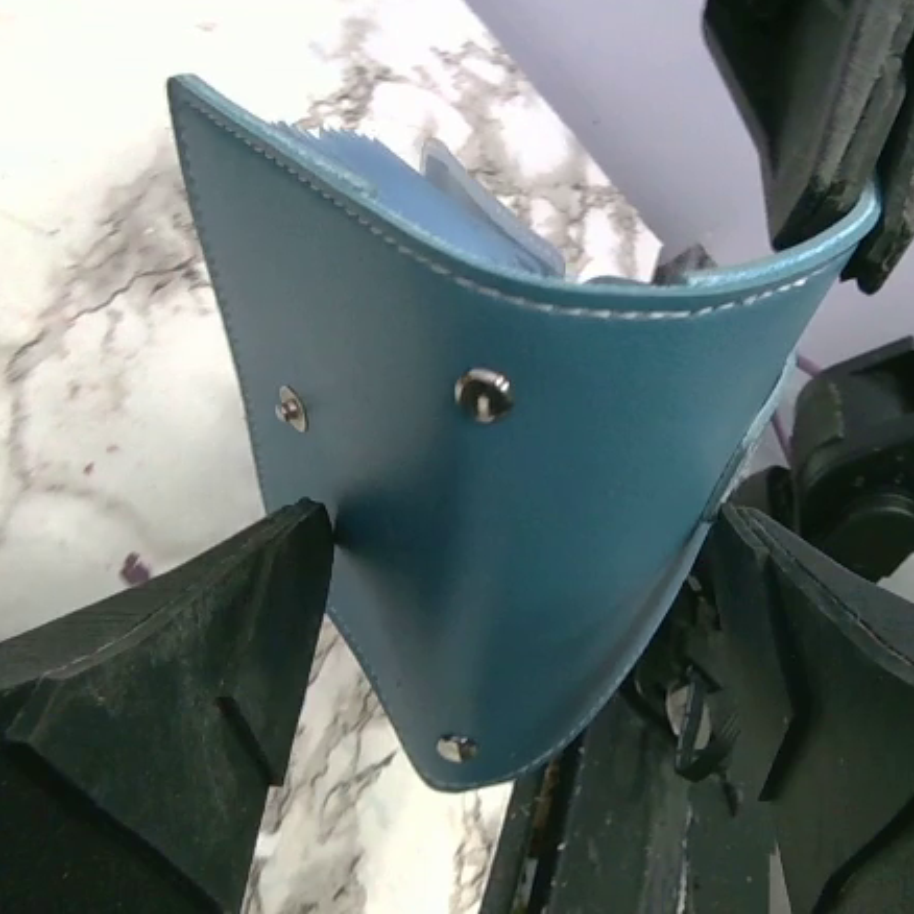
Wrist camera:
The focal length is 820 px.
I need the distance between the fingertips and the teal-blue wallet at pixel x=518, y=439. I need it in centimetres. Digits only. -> 5.0
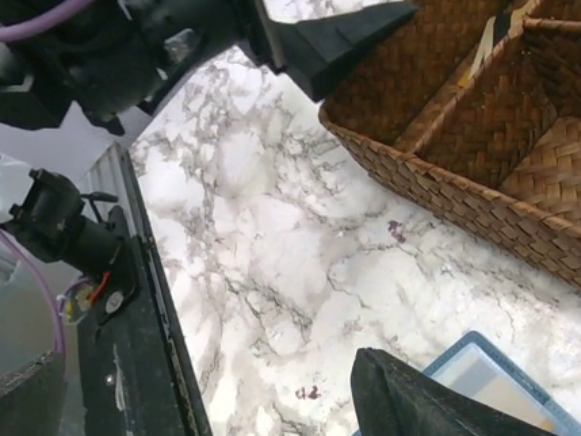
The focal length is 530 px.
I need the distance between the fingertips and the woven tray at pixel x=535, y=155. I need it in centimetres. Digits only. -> 29.3
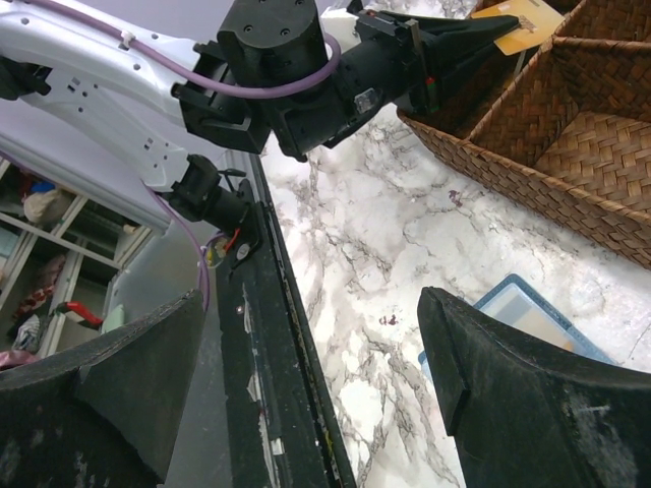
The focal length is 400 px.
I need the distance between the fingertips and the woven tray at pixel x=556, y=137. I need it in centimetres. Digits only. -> 29.3
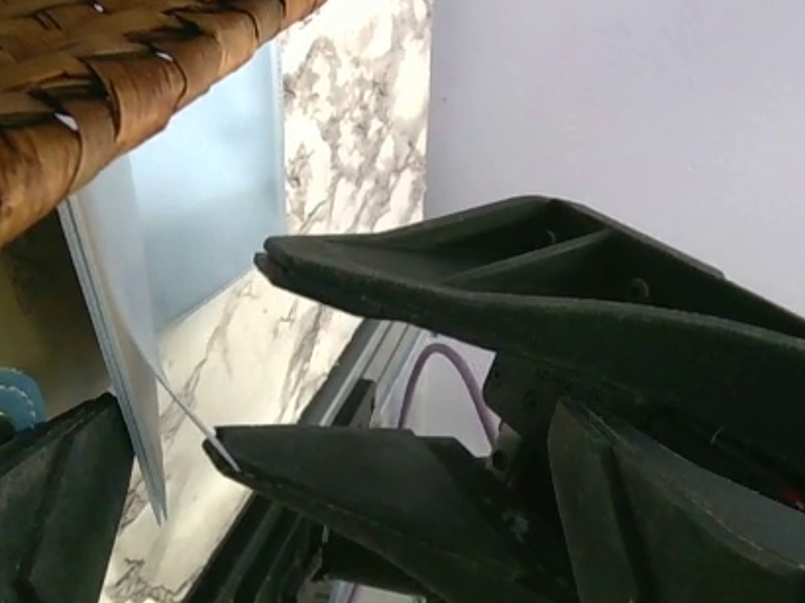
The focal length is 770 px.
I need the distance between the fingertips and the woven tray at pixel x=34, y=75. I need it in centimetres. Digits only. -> 8.6
